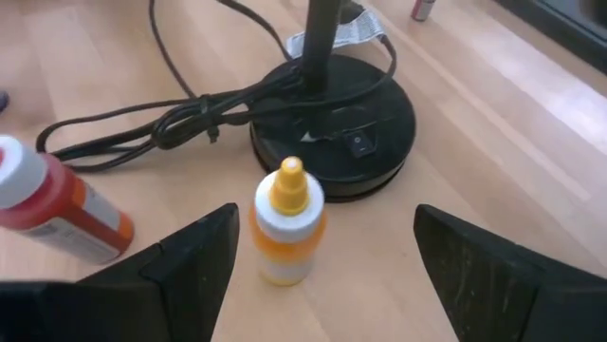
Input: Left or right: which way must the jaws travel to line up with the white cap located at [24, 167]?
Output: left
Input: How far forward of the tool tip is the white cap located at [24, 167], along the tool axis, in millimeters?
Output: 18
